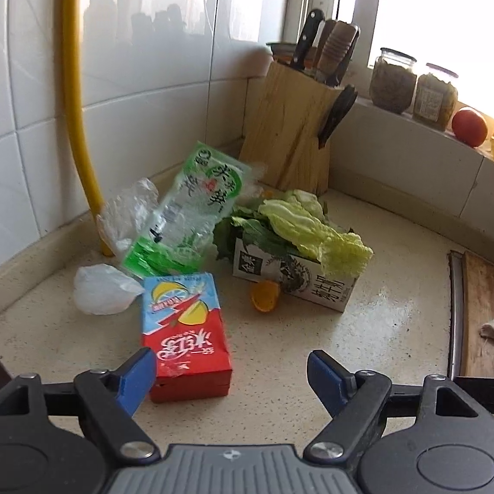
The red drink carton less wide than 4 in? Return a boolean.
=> true
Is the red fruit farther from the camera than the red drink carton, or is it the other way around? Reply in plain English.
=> The red fruit is further.
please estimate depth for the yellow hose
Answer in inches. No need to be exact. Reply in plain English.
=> It's 11 in away.
